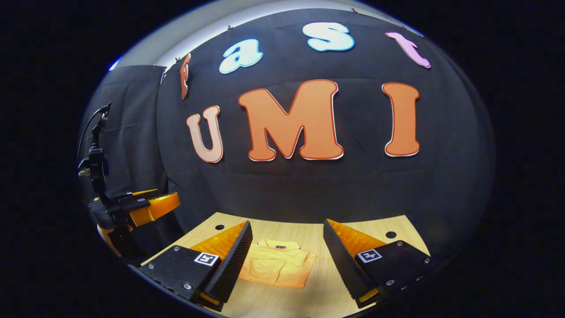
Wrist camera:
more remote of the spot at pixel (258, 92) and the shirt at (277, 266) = spot at pixel (258, 92)
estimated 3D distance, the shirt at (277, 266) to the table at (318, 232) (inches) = 10.7
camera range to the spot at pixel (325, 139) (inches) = 18.5
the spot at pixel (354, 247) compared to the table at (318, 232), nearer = spot at pixel (354, 247)
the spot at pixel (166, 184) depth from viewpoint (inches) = 30.7
